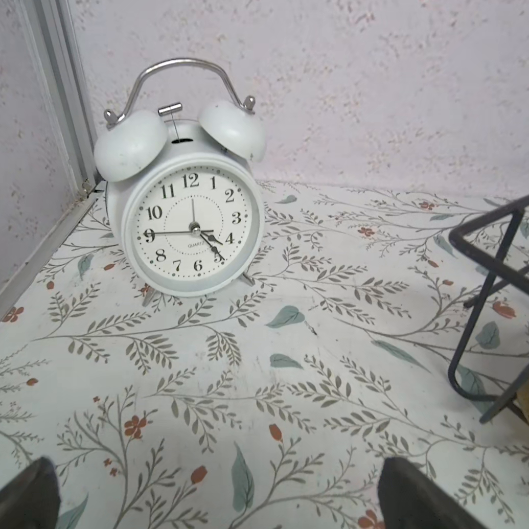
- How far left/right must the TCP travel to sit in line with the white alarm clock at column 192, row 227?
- Looks like 2.5 centimetres to the left.
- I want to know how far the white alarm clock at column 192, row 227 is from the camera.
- 23.5 centimetres or so.
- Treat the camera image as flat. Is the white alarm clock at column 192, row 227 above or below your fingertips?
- The white alarm clock at column 192, row 227 appears above the fingertips in the camera image.
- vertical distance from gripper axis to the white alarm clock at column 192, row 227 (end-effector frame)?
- 1.3 centimetres up in the tool frame.
